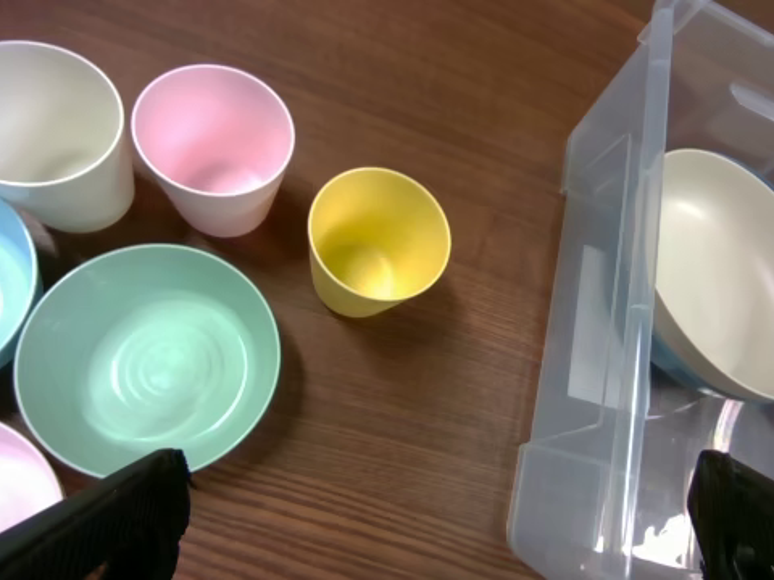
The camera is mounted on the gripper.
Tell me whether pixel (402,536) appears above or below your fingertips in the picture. Pixel (402,536) appears below the fingertips in the picture.
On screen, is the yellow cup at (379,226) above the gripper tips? Yes.
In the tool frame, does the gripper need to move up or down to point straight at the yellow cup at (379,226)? It's down.
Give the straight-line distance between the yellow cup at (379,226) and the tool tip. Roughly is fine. Distance is 26 cm.
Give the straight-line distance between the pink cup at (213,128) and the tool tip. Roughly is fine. Distance is 29 cm.
